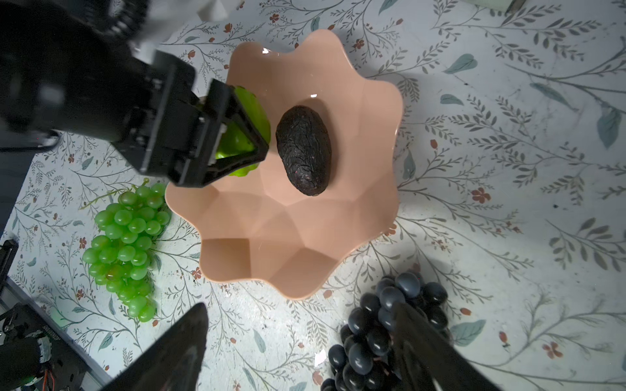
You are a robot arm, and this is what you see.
Distance from the jaw tips to the dark avocado at <303, 151> along the approach axis?
14.6cm

Move the jaws to point at the dark avocado at <303, 151>: how far each way?
0.1cm to the left, 2.5cm up

